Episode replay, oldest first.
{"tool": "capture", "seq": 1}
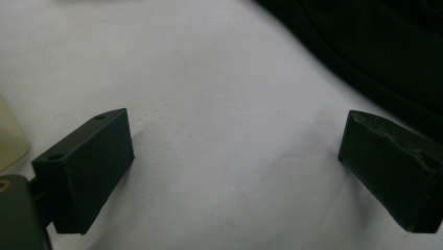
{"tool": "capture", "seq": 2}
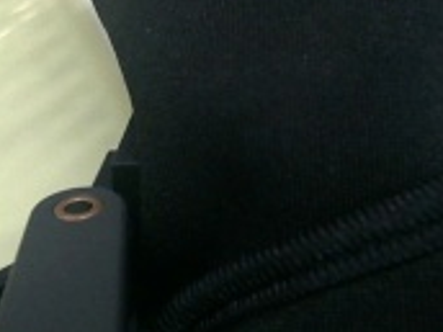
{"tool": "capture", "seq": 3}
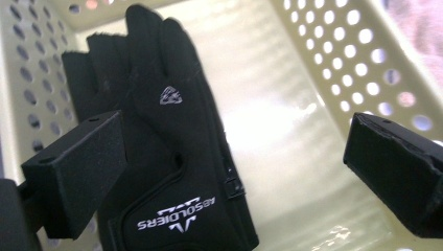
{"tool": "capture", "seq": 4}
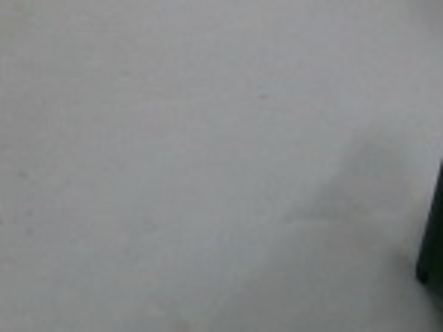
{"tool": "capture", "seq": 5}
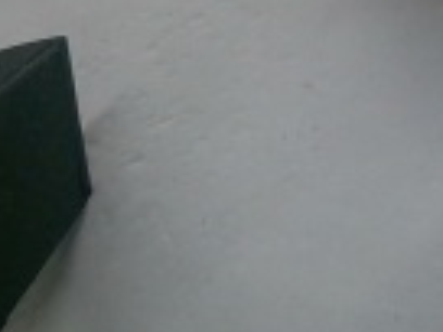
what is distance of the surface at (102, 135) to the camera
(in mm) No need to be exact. Around 106 mm.
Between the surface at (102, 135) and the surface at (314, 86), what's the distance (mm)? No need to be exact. Around 31 mm.
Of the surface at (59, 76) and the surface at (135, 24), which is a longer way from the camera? The surface at (135, 24).
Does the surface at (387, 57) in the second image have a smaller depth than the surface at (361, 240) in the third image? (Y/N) Y.
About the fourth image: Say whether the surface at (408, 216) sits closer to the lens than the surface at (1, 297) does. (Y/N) N.
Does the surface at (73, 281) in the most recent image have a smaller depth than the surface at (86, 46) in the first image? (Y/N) Y.
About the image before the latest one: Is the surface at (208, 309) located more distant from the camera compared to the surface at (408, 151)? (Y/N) N.
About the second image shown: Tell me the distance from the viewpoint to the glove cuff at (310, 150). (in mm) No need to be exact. Around 74 mm.
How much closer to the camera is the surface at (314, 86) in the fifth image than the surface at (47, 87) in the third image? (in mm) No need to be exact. 54 mm.
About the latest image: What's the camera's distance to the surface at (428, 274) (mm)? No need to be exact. Around 91 mm.
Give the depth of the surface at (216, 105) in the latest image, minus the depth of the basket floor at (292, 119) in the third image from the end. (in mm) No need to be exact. -90 mm.
